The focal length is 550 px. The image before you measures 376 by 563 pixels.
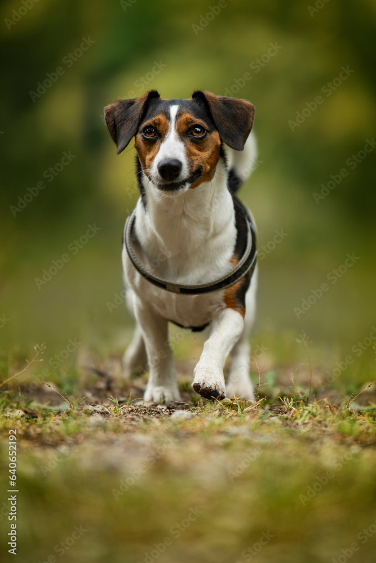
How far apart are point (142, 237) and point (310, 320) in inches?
198

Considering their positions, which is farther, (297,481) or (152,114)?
(152,114)

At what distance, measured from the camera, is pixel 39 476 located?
7.47 feet

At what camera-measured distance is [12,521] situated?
2.15 m

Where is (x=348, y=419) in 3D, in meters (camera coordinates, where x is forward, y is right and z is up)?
(2.91, 0.85, -0.73)

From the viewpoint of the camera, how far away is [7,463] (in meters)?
2.40

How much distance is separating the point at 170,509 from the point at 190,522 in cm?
9

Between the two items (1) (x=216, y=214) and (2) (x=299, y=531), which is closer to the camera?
(2) (x=299, y=531)

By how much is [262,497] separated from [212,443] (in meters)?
0.39

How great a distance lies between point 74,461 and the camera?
7.59 feet

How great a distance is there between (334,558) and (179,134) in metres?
2.18

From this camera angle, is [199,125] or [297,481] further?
[199,125]

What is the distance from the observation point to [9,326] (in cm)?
447

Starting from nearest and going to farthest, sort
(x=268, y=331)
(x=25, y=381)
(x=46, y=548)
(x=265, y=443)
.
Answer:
(x=46, y=548)
(x=265, y=443)
(x=25, y=381)
(x=268, y=331)

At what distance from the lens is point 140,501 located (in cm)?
212

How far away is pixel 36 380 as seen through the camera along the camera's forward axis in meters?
4.20

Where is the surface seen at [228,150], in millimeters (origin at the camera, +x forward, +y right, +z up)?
(3652, 270, 872)

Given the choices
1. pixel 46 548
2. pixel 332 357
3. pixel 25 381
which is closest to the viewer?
pixel 46 548

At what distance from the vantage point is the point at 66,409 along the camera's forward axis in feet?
10.9

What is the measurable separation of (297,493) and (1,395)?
6.85 ft

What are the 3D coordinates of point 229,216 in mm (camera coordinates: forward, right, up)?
(3367, 256, 400)

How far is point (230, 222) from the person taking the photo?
11.1 feet

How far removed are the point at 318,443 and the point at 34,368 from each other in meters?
2.72
